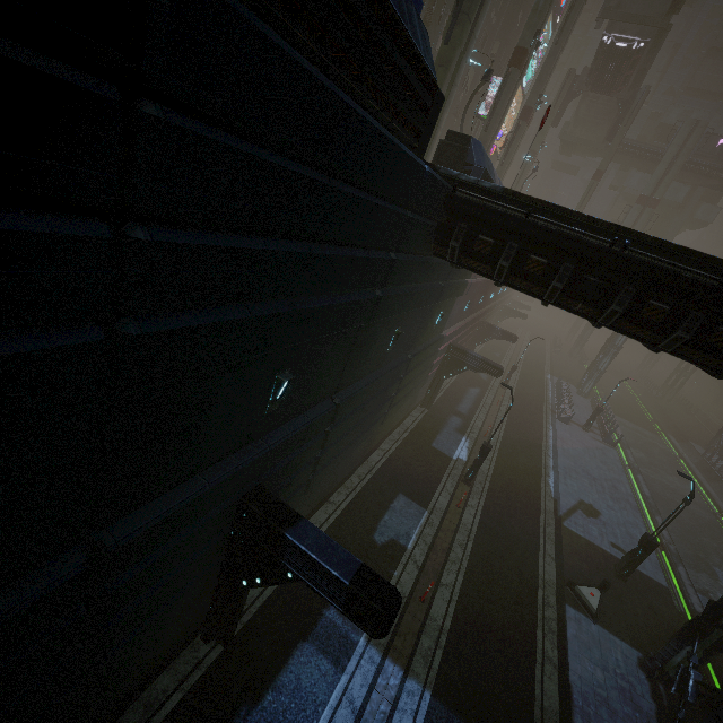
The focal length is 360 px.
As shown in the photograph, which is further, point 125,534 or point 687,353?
point 687,353

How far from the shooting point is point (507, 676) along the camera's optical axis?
10891 mm

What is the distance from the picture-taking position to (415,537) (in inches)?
567

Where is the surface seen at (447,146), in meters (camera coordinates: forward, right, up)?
(13.27, 3.17, 7.90)

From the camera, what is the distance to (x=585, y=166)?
189ft

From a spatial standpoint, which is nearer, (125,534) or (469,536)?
(125,534)

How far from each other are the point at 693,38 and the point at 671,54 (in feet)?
10.9

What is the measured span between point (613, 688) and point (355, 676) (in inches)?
350

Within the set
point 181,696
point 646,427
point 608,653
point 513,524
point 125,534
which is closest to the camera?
point 125,534

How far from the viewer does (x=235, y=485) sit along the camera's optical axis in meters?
6.83

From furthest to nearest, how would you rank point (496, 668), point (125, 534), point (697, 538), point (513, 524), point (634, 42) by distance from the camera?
point (634, 42) > point (697, 538) > point (513, 524) > point (496, 668) > point (125, 534)

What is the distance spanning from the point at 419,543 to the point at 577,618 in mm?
6421

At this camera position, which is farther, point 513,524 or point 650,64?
point 650,64

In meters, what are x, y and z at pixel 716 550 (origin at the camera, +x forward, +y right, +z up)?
(23.52, 23.11, -12.31)

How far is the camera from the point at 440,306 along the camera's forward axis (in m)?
16.0

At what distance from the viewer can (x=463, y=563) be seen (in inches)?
555

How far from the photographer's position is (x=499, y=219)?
28.4ft

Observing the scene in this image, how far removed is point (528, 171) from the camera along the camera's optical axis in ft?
140

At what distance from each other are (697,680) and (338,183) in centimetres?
1668

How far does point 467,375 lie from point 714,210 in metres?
50.3

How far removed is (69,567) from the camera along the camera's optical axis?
4324mm

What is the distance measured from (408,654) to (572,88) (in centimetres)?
5255

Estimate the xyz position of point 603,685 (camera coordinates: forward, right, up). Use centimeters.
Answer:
(1167, 782, -1045)
